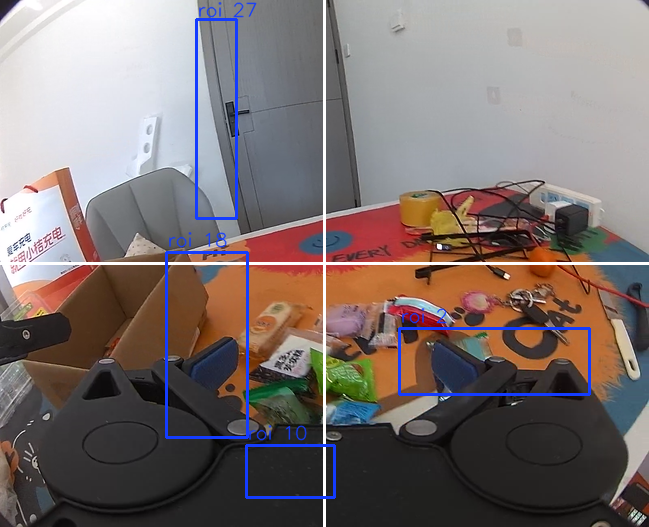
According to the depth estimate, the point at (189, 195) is 945 millimeters from the camera.
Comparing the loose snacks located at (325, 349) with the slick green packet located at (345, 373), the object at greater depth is the loose snacks.
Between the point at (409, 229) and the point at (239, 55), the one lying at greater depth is the point at (239, 55).
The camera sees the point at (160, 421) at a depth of 51 millimeters.
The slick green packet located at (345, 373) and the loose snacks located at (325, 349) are 43 millimeters apart.
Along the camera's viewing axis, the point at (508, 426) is 51 millimeters out.
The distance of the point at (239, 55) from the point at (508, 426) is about 2081 millimeters.
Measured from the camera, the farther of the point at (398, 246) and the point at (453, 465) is the point at (398, 246).
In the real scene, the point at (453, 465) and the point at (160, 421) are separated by 60 millimeters, point to point.
